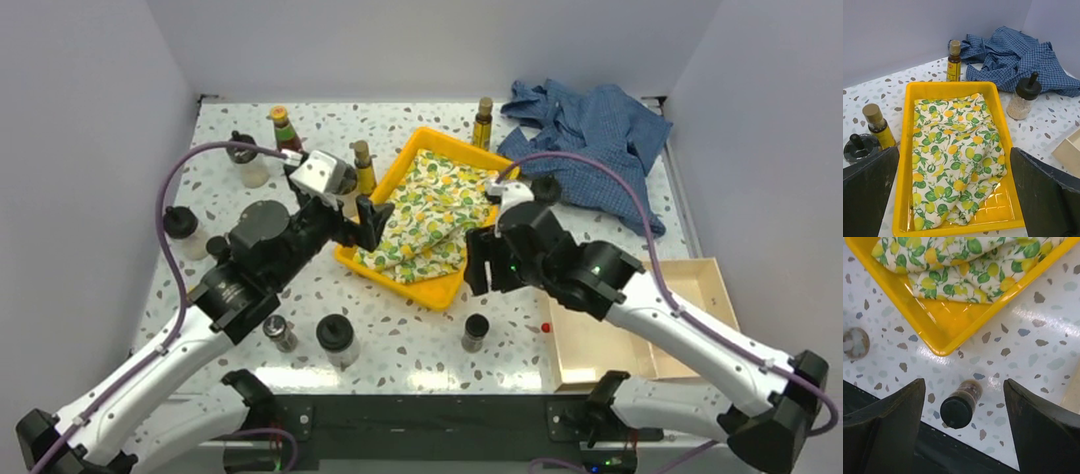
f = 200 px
What forward distance along the gripper's pointing direction separates the fingertips from the dark-lidded bottle at (960,405) in inches? Just the number.
0.9

